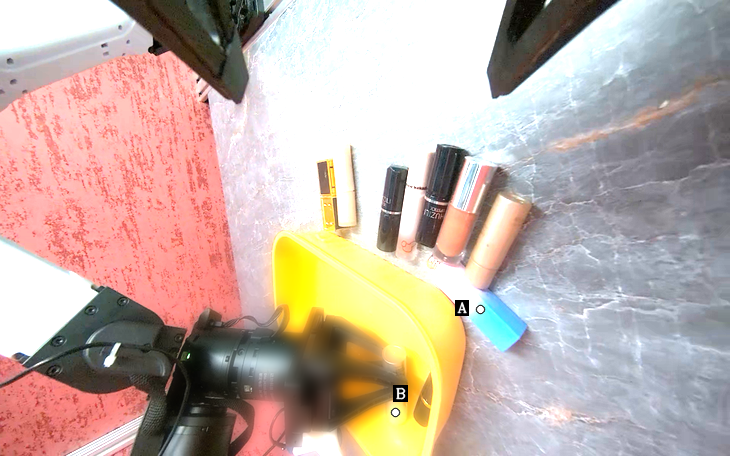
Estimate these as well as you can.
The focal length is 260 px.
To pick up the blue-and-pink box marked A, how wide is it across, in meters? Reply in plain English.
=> About 0.025 m, judging by the image.
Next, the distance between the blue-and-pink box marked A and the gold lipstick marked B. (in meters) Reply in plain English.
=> approx 0.147 m
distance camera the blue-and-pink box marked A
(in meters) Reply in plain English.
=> I'd estimate 0.186 m.
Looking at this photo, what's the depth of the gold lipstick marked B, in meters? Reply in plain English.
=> The gold lipstick marked B sits about 0.257 m away.
